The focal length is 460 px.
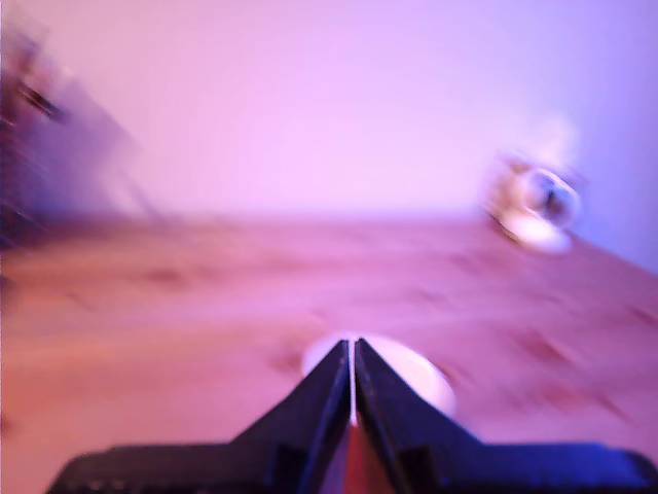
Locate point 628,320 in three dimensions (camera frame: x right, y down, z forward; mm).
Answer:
(356, 84, 560)

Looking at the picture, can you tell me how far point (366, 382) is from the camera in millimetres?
101

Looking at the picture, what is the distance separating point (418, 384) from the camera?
293 mm

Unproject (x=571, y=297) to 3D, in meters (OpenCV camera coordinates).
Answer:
(0.307, 0.060, 0.600)

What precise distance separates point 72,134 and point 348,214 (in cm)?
43.3

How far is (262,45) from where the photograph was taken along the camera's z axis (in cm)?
67.6

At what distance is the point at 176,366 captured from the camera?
396 millimetres

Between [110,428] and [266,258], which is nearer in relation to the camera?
[110,428]

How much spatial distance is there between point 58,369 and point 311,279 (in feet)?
0.924

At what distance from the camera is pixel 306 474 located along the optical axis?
0.065 m

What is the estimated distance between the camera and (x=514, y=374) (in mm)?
438

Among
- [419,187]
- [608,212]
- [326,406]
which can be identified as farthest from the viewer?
[608,212]

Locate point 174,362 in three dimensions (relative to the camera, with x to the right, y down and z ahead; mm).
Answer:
(-136, 96, 400)

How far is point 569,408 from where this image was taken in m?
0.401

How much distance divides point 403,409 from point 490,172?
881 millimetres

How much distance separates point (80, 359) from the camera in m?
0.392

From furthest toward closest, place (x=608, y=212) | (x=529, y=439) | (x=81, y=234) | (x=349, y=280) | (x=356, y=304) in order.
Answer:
(x=608, y=212) → (x=81, y=234) → (x=349, y=280) → (x=356, y=304) → (x=529, y=439)

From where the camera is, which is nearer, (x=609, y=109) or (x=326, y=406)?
(x=326, y=406)

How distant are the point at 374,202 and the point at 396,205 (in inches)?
1.79

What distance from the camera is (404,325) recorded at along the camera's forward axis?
19.46 inches

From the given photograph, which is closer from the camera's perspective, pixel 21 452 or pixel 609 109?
pixel 21 452

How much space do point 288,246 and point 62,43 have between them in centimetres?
38.9

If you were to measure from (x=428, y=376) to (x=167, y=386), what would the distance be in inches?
8.21
